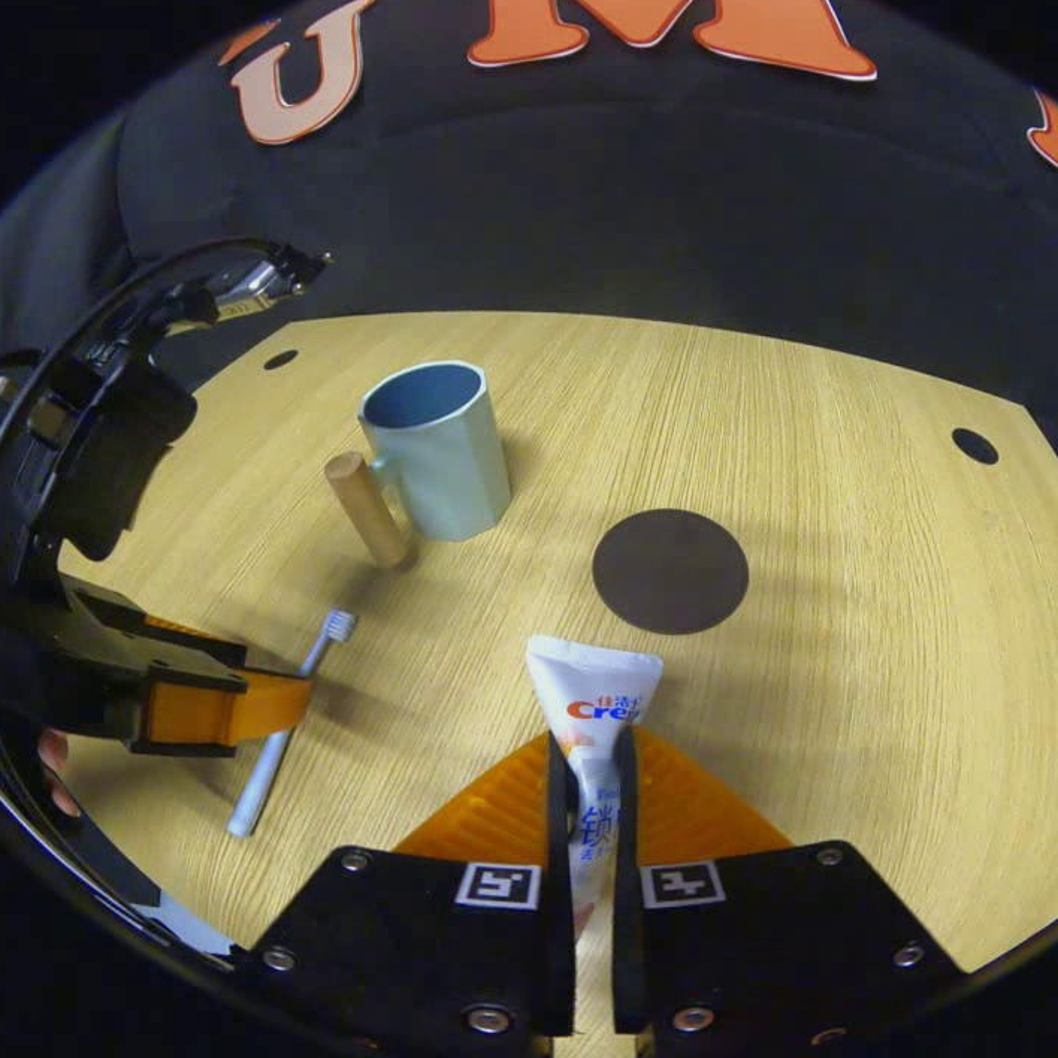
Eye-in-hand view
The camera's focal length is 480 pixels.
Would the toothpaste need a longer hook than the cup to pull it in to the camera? No.
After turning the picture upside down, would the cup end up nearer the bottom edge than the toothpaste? Yes.
